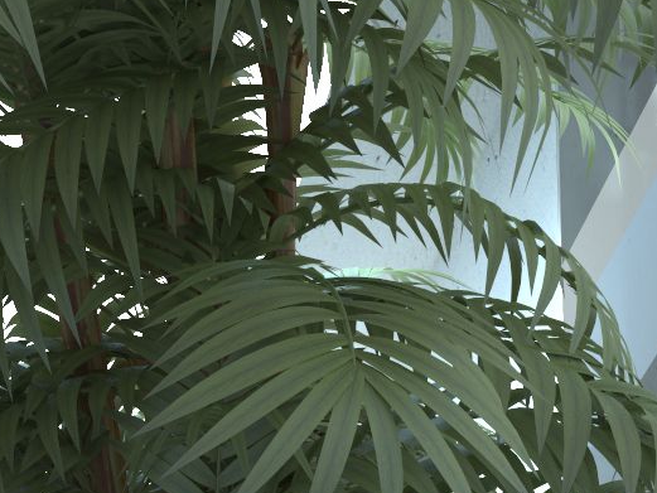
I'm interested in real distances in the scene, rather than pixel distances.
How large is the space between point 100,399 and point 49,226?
0.13m

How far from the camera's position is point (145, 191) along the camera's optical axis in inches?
27.9

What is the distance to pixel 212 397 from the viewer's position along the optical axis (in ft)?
1.49

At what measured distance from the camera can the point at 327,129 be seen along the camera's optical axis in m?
0.76

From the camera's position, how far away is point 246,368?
47 centimetres

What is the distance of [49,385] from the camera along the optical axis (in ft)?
2.62

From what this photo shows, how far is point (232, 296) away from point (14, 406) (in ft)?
0.95

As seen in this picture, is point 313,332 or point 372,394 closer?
point 372,394

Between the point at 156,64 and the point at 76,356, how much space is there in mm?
217

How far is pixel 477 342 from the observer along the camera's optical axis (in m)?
0.53

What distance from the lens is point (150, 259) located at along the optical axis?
2.69 feet

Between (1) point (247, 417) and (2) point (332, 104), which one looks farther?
(2) point (332, 104)

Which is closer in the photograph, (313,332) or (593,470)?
(593,470)

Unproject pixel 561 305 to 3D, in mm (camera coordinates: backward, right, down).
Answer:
(-2227, 471, 120)

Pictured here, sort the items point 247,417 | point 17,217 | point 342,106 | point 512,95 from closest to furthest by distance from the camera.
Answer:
point 247,417
point 512,95
point 17,217
point 342,106

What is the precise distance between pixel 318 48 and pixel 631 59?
146 cm

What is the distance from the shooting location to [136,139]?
69 centimetres

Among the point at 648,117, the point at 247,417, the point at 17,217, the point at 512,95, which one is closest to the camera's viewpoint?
the point at 247,417

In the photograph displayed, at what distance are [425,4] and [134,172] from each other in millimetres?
240

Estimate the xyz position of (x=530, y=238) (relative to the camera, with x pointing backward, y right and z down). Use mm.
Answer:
(-742, 135, -5)

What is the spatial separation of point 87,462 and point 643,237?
4.66 feet

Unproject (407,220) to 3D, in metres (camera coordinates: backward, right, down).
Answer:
(-0.89, 0.06, -0.02)

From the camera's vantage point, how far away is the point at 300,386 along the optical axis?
18.2 inches
